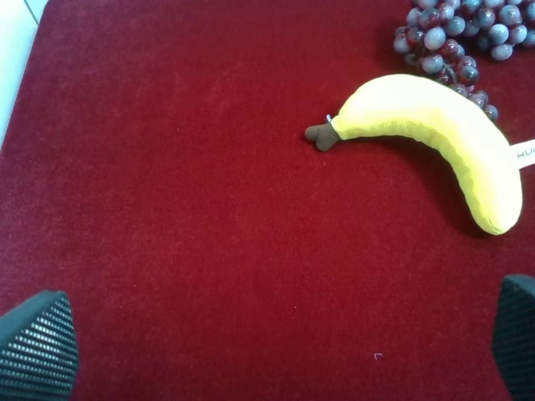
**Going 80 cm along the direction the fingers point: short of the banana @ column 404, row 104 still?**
No.

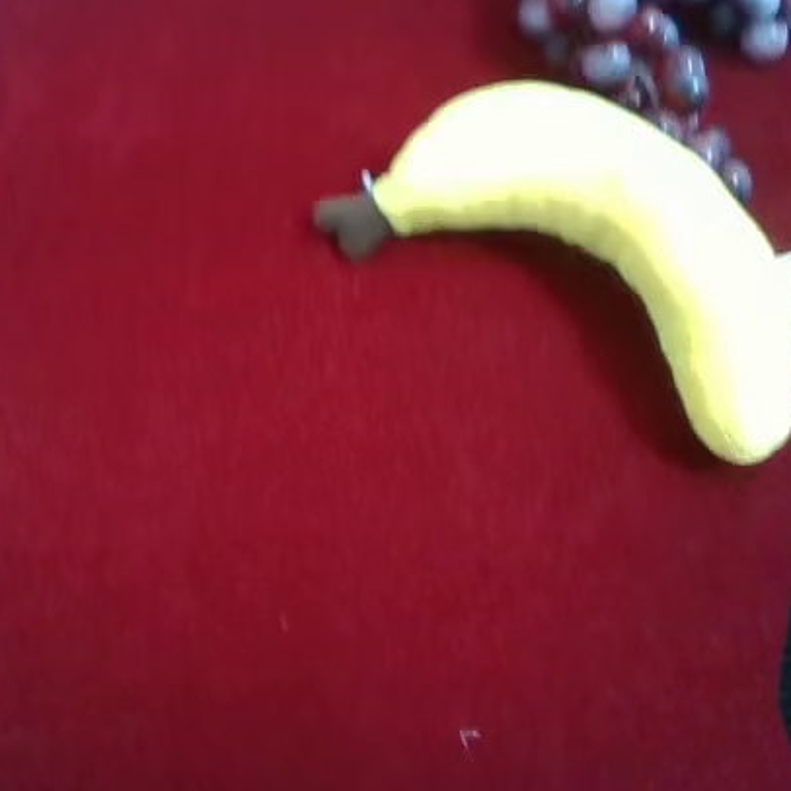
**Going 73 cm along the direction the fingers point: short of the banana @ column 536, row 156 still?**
No.

